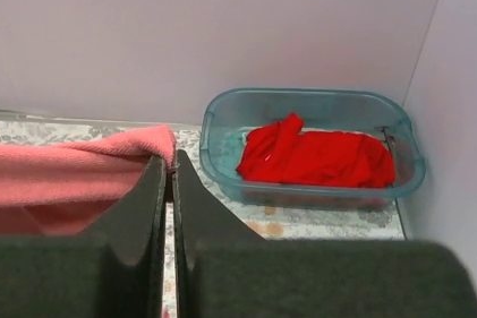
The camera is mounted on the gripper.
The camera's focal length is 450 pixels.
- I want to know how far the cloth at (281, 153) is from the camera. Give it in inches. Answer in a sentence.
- Relative to the camera, the cloth at (281, 153) sits at a depth of 31.9 in.
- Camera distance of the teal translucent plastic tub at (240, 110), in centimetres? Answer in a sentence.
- The teal translucent plastic tub at (240, 110) sits 89.6 cm from the camera.
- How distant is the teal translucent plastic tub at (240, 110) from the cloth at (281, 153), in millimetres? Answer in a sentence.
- As the crow flies, the cloth at (281, 153) to the teal translucent plastic tub at (240, 110) is 131 mm.
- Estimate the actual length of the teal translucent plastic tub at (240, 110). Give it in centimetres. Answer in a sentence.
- The longest side of the teal translucent plastic tub at (240, 110) is approximately 36.8 cm.
